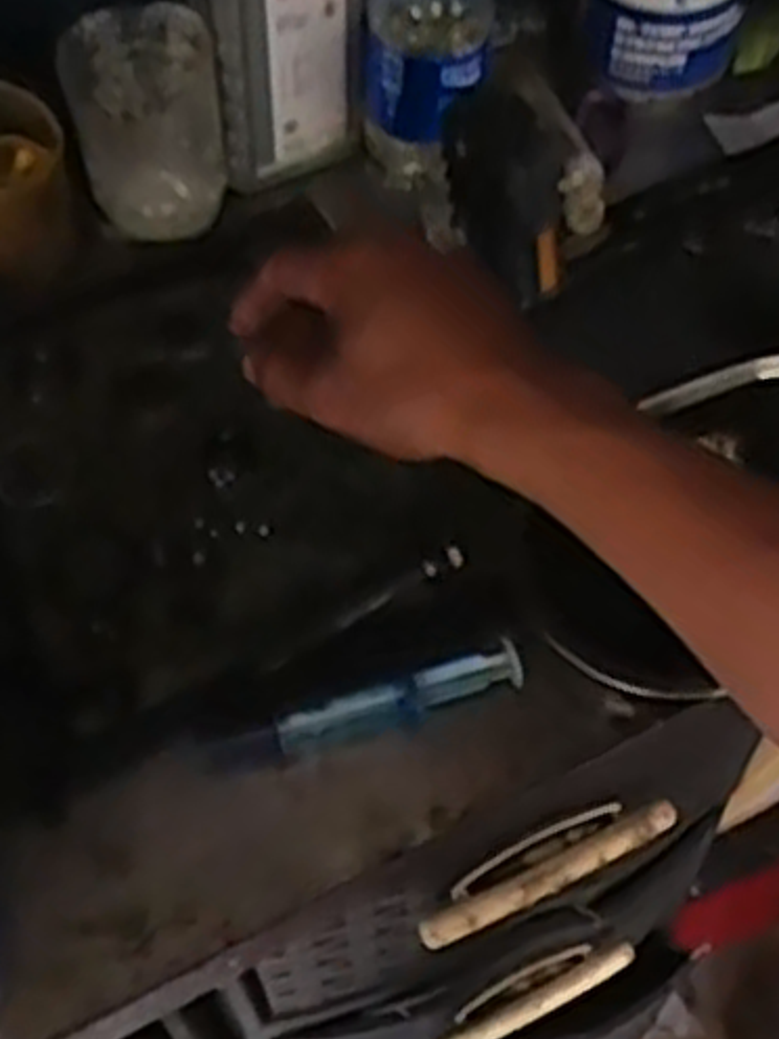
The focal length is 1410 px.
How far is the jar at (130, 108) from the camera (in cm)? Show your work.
Edges: (126, 6), (162, 243)
Real span ≈ 11.7 cm
Span in pixels = √((162 − 126)² + (243 − 6)²) = 240 px
Depth = focal length × real span ÷ span in pixels = 1410 × 11.7 ÷ 240 = 68.7 cm
